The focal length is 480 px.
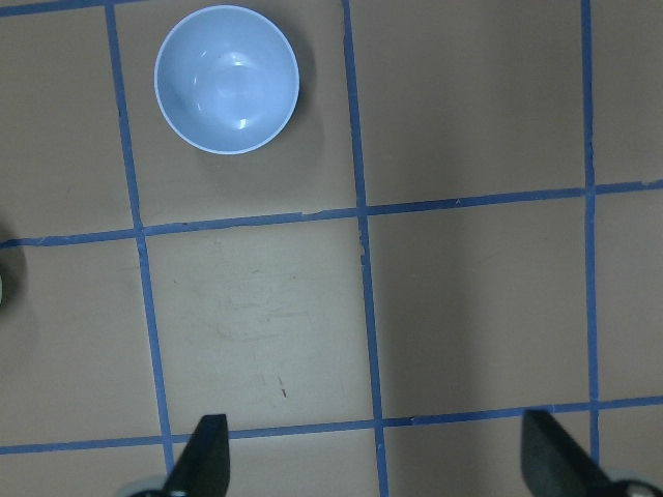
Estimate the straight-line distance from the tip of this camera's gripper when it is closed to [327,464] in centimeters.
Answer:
43.2

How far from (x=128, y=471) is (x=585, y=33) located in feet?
2.266

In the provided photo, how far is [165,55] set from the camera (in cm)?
44.8

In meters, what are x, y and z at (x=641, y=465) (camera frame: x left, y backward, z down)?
(-0.349, -0.543, 0.245)

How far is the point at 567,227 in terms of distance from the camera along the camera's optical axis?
0.513 metres

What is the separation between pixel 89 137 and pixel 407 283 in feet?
1.228

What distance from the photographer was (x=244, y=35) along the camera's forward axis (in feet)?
1.534

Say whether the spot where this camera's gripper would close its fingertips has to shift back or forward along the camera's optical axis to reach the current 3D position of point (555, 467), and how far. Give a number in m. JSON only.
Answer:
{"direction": "back", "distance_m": 0.038}

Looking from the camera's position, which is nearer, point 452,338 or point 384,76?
point 384,76

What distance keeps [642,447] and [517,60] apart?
1.480 feet

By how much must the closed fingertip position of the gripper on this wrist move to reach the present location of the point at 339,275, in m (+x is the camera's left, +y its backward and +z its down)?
(0.007, -0.363, -0.030)

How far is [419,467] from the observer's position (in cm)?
54.8

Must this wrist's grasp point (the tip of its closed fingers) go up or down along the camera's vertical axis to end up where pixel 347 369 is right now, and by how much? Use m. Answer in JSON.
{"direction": "down", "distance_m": 0.075}

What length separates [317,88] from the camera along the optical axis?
0.500 meters

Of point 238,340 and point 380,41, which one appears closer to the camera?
point 380,41

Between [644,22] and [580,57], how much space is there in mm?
73

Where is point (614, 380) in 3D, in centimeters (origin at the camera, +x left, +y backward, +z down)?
(-31.2, -53.3, 14.5)

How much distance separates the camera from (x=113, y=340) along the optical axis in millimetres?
536

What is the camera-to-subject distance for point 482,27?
490mm

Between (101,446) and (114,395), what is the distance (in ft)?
0.215

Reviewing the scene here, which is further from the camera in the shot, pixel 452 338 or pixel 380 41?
pixel 452 338

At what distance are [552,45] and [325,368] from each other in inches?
16.40

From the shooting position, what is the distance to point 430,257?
1.704 feet

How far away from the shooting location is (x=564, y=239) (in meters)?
0.515

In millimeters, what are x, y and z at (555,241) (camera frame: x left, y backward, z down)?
(-238, -515, -9)
